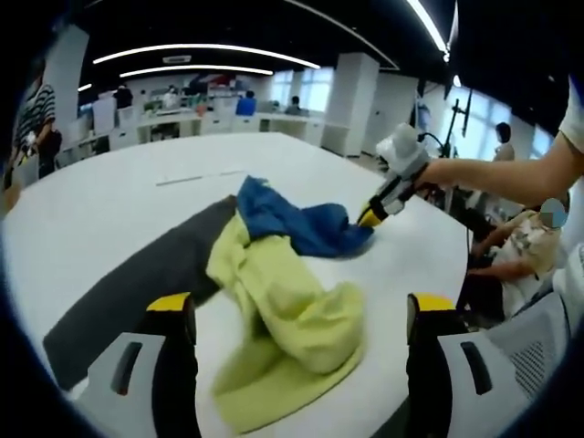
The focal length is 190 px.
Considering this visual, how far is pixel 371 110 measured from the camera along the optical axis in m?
4.369

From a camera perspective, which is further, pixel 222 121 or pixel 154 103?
pixel 154 103

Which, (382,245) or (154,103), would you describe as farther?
(154,103)

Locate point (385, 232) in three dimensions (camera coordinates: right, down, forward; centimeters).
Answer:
(17.1, 3.5, 36.1)

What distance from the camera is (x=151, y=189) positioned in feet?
1.160

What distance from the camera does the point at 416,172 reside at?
26.2 centimetres

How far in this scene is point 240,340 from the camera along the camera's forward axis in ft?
0.495

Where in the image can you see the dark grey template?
(137, 287)

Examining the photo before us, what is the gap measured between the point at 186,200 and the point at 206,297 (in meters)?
0.237

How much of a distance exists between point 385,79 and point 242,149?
5161 millimetres

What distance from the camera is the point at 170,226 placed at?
26.7 cm

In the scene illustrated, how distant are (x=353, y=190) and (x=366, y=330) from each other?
0.402m

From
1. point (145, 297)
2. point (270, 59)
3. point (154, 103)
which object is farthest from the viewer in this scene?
point (270, 59)

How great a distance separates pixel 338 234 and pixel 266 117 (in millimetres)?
2608

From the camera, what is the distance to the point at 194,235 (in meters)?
0.257

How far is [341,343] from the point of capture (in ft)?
0.449

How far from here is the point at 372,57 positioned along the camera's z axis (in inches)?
125.36

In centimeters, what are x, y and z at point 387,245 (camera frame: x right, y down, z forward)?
(15.8, 5.6, 32.3)
